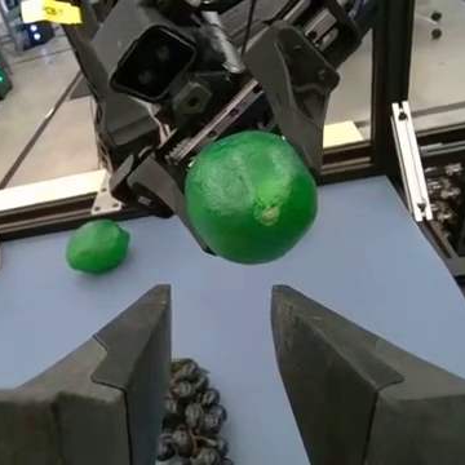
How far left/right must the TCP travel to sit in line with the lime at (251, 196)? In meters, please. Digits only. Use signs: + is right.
0.019
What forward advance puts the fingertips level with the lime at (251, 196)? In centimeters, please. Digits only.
8.1
